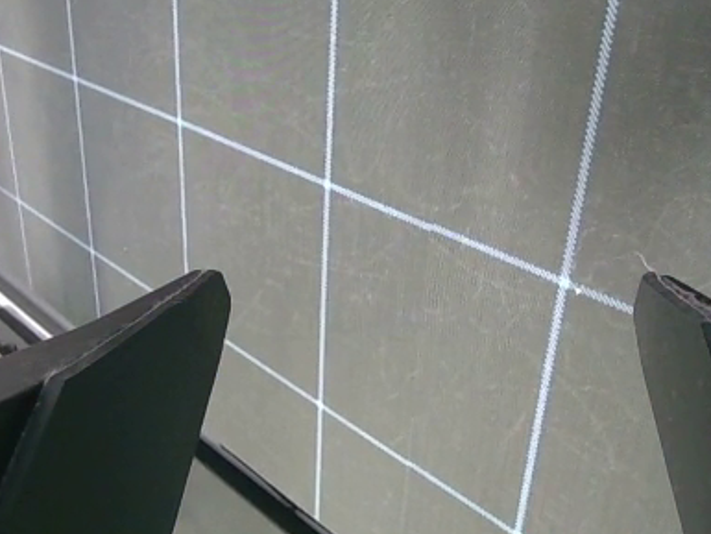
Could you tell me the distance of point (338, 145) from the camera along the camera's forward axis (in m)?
0.280

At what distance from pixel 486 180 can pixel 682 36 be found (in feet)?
0.260

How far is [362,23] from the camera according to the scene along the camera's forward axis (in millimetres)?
252

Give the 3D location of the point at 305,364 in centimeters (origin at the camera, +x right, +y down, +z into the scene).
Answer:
(-2.2, 4.4, 34.2)

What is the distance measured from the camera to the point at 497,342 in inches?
9.96

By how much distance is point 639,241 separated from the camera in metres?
0.201

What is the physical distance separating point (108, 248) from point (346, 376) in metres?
0.205

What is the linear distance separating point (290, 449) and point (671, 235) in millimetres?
237

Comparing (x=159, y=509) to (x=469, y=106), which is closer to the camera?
(x=159, y=509)

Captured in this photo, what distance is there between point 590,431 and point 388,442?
10.3cm

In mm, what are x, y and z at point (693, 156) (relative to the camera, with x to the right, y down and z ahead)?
(90, -29, 182)

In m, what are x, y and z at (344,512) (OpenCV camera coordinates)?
(-0.004, 0.116, 0.356)

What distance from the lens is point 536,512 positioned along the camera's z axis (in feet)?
0.870

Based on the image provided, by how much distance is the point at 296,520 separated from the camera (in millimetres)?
393

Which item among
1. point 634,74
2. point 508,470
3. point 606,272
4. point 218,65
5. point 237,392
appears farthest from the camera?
point 237,392

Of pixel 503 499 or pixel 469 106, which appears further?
pixel 503 499

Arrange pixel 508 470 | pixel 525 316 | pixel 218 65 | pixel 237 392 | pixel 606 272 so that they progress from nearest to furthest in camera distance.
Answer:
pixel 606 272 → pixel 525 316 → pixel 508 470 → pixel 218 65 → pixel 237 392

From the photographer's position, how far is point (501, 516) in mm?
279

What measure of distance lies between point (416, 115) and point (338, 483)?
0.614ft

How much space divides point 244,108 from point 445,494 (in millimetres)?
182

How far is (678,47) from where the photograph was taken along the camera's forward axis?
0.576 feet

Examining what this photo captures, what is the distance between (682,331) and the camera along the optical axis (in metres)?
0.121

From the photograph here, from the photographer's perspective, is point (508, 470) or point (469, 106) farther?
point (508, 470)
